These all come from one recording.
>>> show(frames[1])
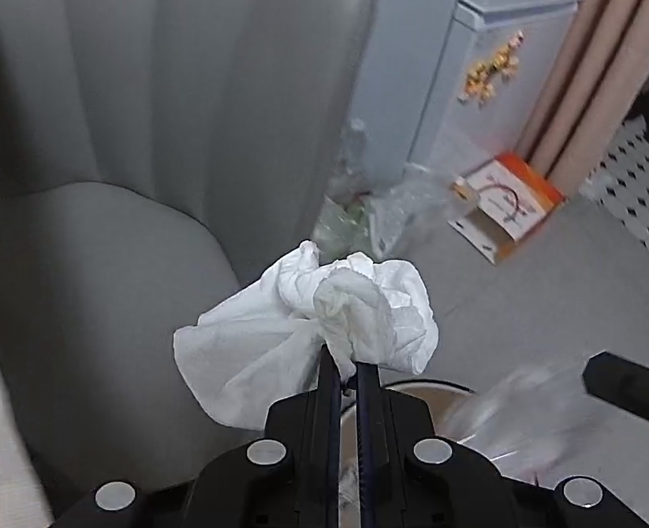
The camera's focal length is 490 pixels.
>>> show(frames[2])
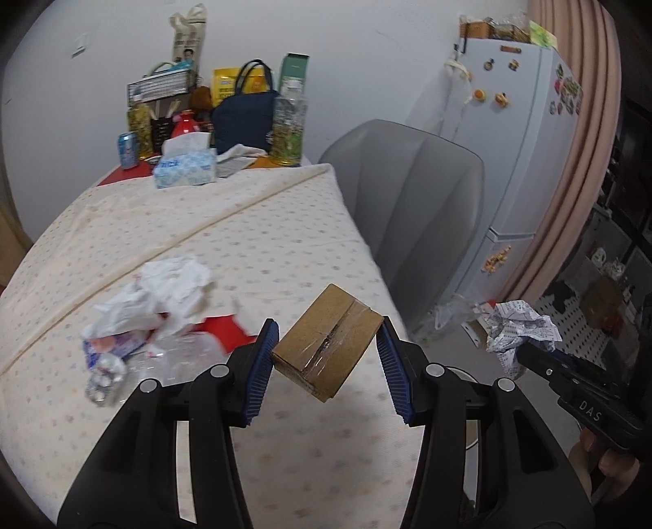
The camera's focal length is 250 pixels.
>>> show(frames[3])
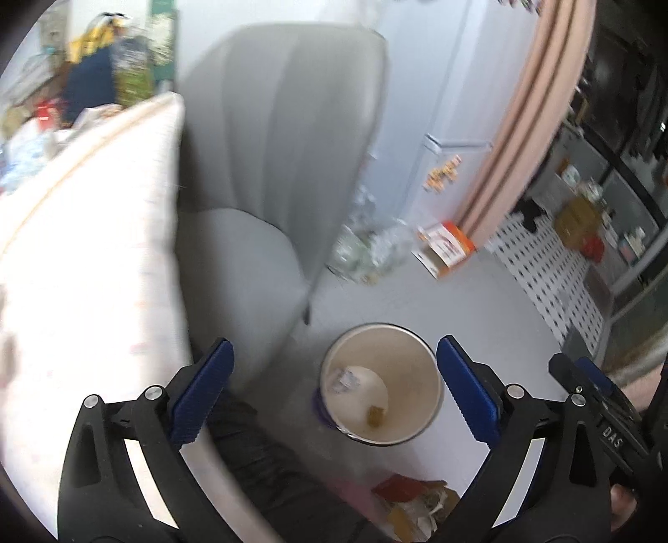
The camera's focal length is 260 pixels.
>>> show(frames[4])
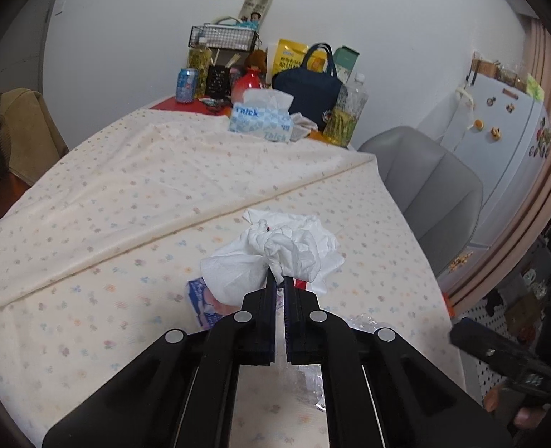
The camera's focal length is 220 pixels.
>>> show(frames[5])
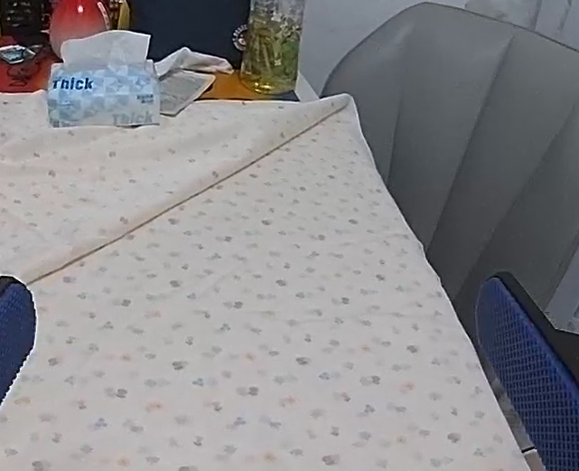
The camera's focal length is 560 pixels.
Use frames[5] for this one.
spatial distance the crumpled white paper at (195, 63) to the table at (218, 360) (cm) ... 56.3
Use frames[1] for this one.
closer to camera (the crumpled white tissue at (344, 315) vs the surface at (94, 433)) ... crumpled white tissue at (344, 315)
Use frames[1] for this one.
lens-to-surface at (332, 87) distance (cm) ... 32.7
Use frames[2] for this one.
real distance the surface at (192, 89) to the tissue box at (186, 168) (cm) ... 55.2
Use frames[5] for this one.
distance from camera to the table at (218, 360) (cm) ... 39.7
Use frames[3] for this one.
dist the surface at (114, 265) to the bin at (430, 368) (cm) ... 53.9
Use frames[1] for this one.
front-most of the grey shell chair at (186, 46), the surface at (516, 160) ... grey shell chair at (186, 46)
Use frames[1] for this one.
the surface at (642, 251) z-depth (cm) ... 126.5
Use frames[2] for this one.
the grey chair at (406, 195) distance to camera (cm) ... 64.0
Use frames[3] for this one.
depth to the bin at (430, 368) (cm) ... 47.6
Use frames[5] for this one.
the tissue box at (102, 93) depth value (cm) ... 61.3
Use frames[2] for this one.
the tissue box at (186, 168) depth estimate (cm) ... 43.0
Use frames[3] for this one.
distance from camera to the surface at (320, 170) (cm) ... 40.5
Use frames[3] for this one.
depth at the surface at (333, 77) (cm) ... 34.1
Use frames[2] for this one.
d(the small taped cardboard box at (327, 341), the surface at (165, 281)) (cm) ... 22.5
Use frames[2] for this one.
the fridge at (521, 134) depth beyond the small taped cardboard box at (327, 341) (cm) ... 53.9
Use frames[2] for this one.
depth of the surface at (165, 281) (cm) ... 23.8
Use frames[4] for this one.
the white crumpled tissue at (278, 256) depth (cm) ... 12.0
